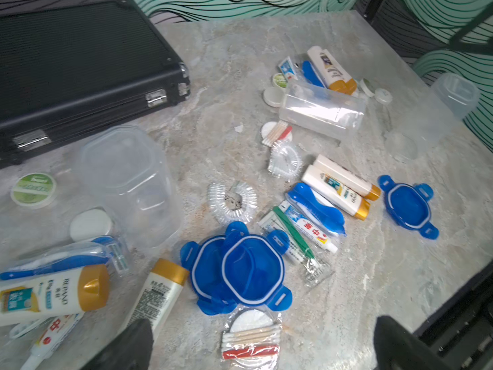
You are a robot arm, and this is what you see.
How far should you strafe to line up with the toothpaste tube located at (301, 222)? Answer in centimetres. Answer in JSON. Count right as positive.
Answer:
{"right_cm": 6.1}
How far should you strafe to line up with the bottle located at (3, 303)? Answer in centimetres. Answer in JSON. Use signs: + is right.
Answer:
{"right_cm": -24.8}
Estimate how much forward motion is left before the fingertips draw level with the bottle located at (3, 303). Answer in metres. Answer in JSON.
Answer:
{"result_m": 0.087}
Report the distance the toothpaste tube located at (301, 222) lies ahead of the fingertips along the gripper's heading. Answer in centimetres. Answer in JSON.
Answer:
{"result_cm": 23.2}
